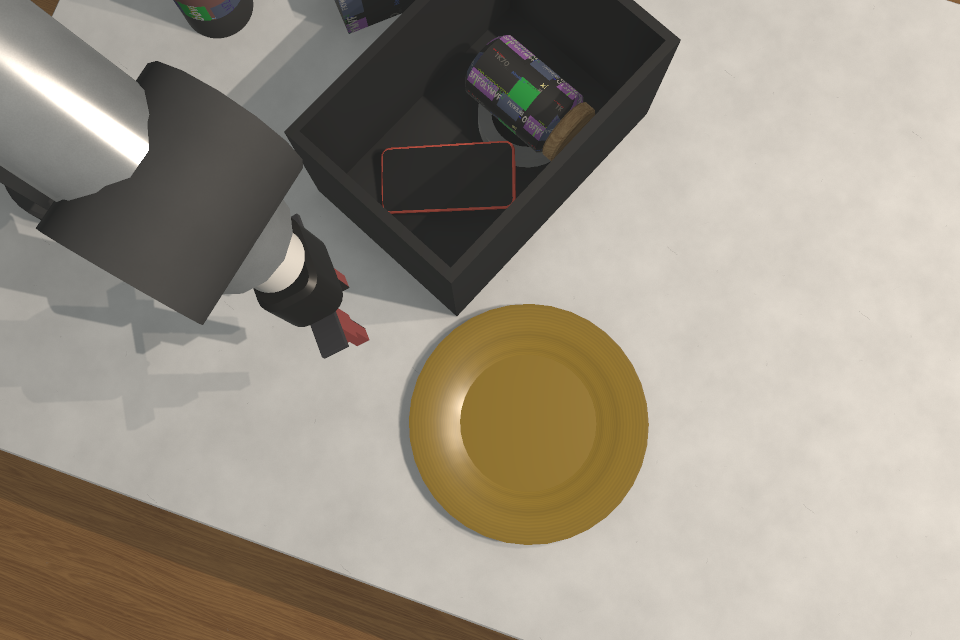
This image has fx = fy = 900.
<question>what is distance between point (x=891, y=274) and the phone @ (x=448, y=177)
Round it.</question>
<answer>0.47 m.</answer>
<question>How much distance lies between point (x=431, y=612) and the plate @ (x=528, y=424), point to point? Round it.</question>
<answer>0.78 m.</answer>
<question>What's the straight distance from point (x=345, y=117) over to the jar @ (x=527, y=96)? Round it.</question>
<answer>0.18 m.</answer>
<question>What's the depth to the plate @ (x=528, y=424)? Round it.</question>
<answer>0.91 m.</answer>
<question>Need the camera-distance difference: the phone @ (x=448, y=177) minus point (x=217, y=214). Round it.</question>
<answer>0.43 m.</answer>
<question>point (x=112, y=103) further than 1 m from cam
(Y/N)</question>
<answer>N.</answer>
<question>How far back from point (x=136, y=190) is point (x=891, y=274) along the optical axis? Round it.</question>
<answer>0.47 m.</answer>
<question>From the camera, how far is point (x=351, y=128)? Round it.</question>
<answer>0.88 m.</answer>
